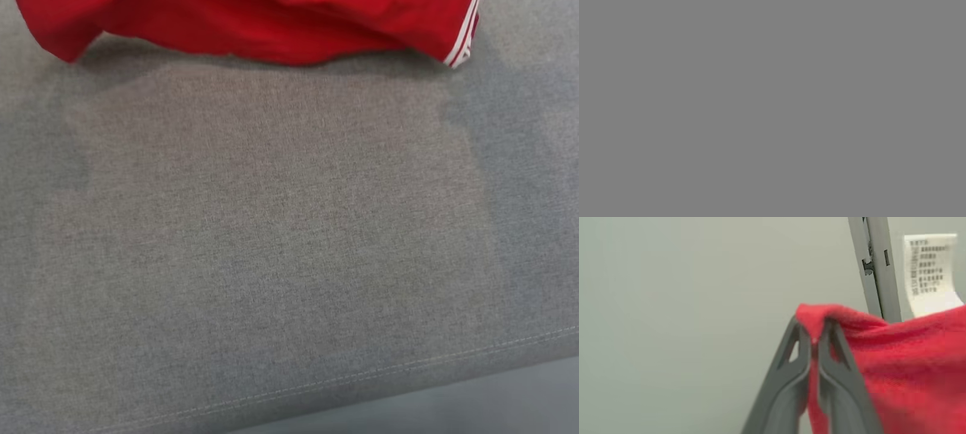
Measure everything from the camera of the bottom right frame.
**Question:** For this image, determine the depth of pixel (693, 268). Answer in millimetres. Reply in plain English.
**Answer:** Measured from the camera, pixel (693, 268) is 508 mm away.

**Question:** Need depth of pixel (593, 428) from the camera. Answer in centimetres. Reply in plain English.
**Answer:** Pixel (593, 428) is at a depth of 58 cm.

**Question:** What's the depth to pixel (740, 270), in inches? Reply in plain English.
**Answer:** The range from the camera to pixel (740, 270) is 21 in.

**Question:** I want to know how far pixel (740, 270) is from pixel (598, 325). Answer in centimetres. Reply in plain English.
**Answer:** From pixel (740, 270) to pixel (598, 325) it is 24 cm.

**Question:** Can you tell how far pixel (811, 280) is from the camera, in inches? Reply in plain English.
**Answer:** Looking through the camera, pixel (811, 280) is about 22 in away.

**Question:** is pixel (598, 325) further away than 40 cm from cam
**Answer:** yes

